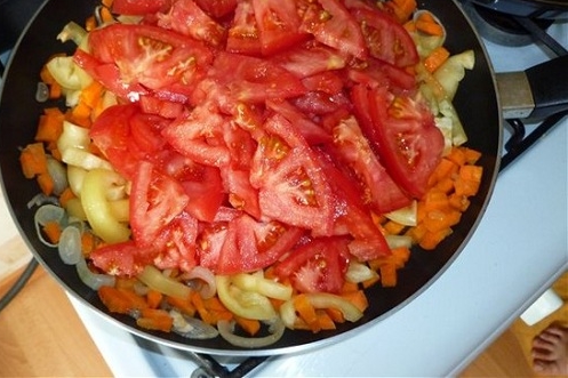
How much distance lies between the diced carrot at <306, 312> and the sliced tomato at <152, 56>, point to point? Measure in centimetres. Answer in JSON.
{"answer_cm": 16.4}
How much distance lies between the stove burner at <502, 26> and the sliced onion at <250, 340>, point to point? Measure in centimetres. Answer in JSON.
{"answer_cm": 25.6}
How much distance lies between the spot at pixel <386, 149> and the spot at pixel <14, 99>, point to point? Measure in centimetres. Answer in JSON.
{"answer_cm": 21.0}
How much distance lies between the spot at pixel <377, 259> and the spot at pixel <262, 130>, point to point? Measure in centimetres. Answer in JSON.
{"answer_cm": 9.3}
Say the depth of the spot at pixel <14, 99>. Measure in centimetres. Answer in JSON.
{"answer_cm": 59.8}
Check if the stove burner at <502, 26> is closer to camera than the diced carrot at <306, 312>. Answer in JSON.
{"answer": false}
